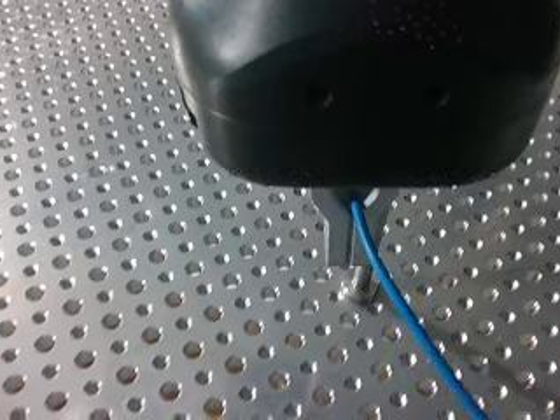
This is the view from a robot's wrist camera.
Prompt: what is distance between the spot at pixel x=65, y=259 and the spot at pixel x=55, y=319
(in centimeters) Format: JSON
Response: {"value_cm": 3.5}

Prompt: what is distance between the spot at pixel x=499, y=399 and the spot at pixel x=20, y=389
(in centimeters) Format: JSON
Response: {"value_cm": 20.0}

Prompt: Estimate how far the spot at pixel x=135, y=139 lies from the spot at pixel x=420, y=251 in the physical scene. (in centimeters) Format: JSON
Response: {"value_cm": 18.1}

Prompt: depth from camera for the spot at pixel x=20, y=389
(in centimeters) Format: JSON
Response: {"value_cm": 22.3}

